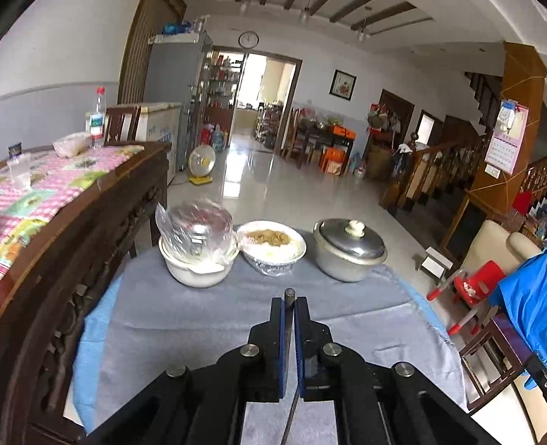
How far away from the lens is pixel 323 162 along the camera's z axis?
428.1 cm

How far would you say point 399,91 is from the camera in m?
4.134

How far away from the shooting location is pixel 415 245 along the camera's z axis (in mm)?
2361

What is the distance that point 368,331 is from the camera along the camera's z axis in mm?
467

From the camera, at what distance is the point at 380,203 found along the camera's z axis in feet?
10.975

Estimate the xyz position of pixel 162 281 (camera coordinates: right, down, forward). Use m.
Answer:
(-0.256, 0.129, 0.483)

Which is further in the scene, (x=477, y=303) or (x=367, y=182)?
(x=367, y=182)

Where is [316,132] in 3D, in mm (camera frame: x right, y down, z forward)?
(762, -1639, 3981)

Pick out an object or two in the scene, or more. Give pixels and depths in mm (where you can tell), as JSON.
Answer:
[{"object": "clear plastic water bottle", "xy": [97, 118]}, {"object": "plate", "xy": [271, 244], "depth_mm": 670}, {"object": "grey cloth", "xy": [194, 325], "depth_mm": 406}, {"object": "lidded pot", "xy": [348, 249], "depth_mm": 568}, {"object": "plastic-wrapped glass lid", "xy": [196, 249]}, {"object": "dark chopstick", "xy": [287, 428]}]

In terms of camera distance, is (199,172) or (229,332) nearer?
(229,332)

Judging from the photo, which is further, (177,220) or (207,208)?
(207,208)

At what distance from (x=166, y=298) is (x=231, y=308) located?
0.472ft

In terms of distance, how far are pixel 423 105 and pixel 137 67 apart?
18.703 feet

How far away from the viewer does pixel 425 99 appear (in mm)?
4189

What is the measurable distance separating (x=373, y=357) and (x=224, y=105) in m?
4.707

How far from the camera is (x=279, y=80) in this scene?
416.9 cm

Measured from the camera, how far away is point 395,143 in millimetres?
4761

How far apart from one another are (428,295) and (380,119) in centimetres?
421.6
